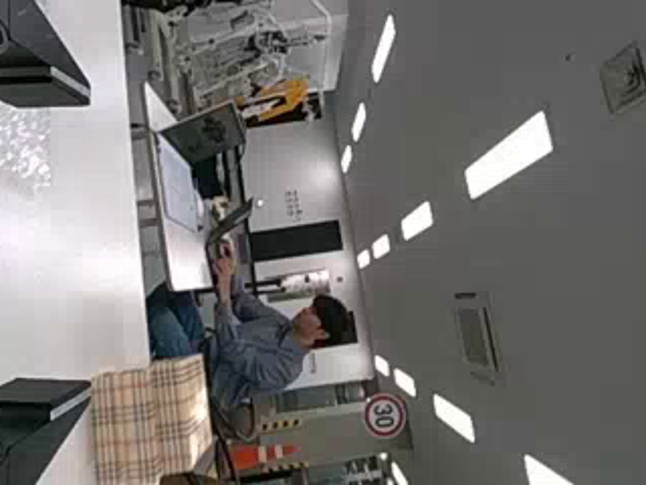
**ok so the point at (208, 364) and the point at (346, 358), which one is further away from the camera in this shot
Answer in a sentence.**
Depth comparison of the point at (208, 364) and the point at (346, 358): the farther is the point at (346, 358).

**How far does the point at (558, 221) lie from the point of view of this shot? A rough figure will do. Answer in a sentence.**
The depth at the point at (558, 221) is 2.8 m.

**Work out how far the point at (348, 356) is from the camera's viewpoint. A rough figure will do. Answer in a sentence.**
The picture puts the point at (348, 356) at a depth of 7.7 m.

